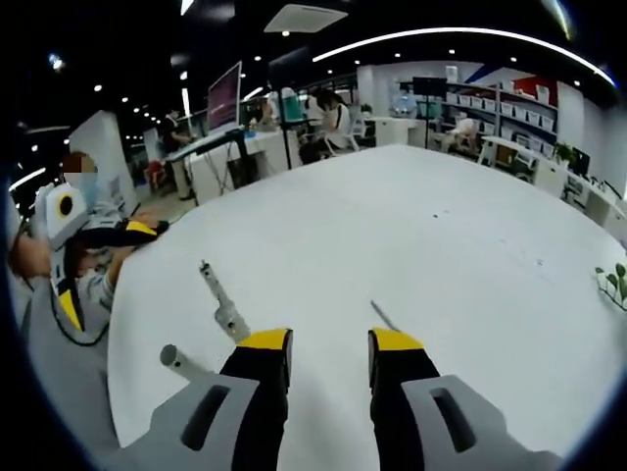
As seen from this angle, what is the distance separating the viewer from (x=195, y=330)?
0.624 ft

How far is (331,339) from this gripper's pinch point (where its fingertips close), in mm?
62

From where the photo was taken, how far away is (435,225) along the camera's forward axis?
31.5cm

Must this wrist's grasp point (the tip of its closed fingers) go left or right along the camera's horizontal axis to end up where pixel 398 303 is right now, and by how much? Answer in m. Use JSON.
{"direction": "right", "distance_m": 0.075}

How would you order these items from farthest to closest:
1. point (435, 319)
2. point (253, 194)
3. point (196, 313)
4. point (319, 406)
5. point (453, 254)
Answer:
point (253, 194) → point (453, 254) → point (196, 313) → point (435, 319) → point (319, 406)

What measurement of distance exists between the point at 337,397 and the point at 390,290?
0.128m

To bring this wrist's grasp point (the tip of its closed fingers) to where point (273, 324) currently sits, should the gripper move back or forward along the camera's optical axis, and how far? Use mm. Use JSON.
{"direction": "forward", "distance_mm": 72}

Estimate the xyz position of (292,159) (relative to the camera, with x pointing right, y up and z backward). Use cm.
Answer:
(-32.7, 84.3, -206.0)

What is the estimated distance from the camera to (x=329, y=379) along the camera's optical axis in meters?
0.146

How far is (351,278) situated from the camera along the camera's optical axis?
24.2cm

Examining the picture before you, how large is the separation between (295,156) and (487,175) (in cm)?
188.8

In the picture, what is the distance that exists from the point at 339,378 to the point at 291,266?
0.518 ft

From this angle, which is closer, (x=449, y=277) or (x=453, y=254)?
(x=449, y=277)

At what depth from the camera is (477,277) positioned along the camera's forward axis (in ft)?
0.689

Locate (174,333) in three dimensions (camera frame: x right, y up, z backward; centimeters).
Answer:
(-17.8, -11.2, -18.4)

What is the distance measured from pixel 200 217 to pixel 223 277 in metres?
0.264

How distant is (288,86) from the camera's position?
150.3 cm

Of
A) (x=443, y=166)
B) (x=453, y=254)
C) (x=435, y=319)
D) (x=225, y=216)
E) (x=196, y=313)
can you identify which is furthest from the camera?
(x=443, y=166)

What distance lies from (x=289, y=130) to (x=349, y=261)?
2059 millimetres

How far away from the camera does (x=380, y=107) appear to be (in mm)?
4649

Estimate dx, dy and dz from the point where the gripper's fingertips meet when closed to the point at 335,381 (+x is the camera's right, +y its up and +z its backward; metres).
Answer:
(0.006, -0.055, -0.019)

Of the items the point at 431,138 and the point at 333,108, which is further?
the point at 431,138

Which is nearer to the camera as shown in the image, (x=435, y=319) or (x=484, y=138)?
(x=435, y=319)

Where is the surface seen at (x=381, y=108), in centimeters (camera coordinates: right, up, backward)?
(156.0, 353.3, -465.2)

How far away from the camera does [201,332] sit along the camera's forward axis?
0.189m

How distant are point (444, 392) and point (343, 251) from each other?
241mm

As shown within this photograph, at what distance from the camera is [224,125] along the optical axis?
58.9 cm
